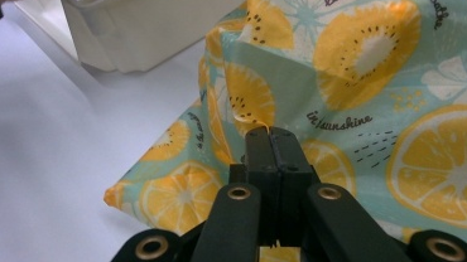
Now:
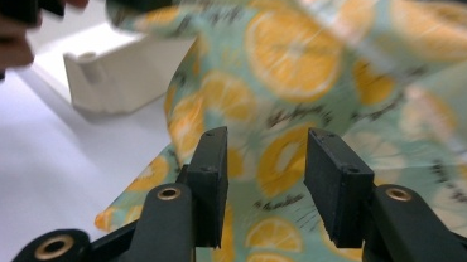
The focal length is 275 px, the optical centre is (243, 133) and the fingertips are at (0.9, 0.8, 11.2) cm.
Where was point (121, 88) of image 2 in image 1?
[133, 43]
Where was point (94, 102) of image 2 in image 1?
[103, 60]
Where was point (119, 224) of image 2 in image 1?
[133, 202]
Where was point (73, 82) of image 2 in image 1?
[77, 34]
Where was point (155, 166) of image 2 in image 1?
[174, 132]
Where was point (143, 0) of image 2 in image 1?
out of view
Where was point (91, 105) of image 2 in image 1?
[100, 63]
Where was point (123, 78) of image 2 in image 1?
[133, 30]
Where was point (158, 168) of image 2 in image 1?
[177, 134]
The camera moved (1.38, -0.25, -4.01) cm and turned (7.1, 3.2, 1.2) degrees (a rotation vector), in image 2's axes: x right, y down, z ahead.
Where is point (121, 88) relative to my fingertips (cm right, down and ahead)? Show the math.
Same point in image 1: (133, 43)
Lens distortion: small
Without the rotation = (133, 43) rotated by (-7.1, -3.2, -1.2) degrees = (117, 80)
Parallax in y = 80 - 88 = -8 px, too small to triangulate
Depth by eye ≈ 28.1 cm
Right of the camera = (x - centre x) × depth / focal length = (121 - 243) × 28.1 / 275 = -12.5 cm
Down from the camera = (y - centre y) × depth / focal length = (88 - 133) × 28.1 / 275 = -4.6 cm
Offset = (right, down, depth) - fingertips = (-12.5, -4.6, 28.1) - (0.9, 0.8, 11.2) = (-13.4, -5.4, 16.9) cm
Would closing now pinch that exact spot? no
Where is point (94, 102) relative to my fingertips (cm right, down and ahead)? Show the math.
Same point in image 1: (103, 60)
Lens distortion: small
Without the rotation = (103, 60) rotated by (-7.1, -3.2, -1.2) degrees = (86, 97)
Parallax in x = 86 - 94 = -8 px, too small to triangulate
Depth by eye ≈ 29.2 cm
Right of the camera ≈ -16.0 cm
Down from the camera ≈ -3.3 cm
Offset = (right, down, depth) - fingertips = (-16.0, -3.3, 29.2) - (0.9, 0.8, 11.2) = (-16.9, -4.1, 18.0) cm
Would closing now pinch that exact spot? no
